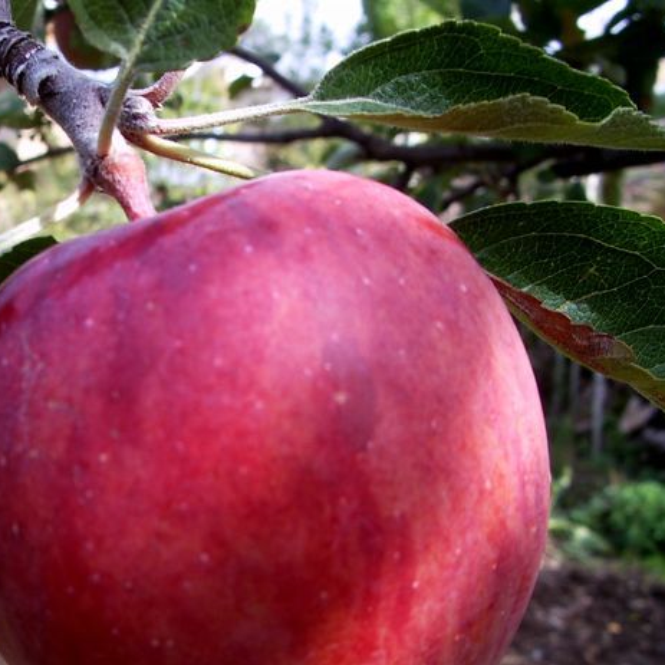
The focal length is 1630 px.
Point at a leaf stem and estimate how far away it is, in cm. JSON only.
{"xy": [220, 118], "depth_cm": 23.1}
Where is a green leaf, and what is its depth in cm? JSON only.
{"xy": [483, 91], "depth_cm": 23.0}
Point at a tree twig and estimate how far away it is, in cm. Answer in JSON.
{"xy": [69, 111], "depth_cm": 22.3}
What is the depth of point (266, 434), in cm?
18.7
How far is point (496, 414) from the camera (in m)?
0.204
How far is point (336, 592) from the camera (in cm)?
19.2
